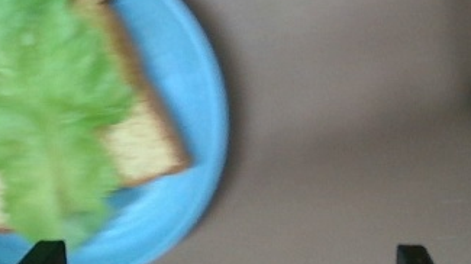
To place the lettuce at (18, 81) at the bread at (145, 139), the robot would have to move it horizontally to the right in the image.
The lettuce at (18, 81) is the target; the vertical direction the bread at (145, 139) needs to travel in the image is up.
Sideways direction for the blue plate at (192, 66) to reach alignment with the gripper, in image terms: right.
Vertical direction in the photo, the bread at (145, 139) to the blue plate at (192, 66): up.
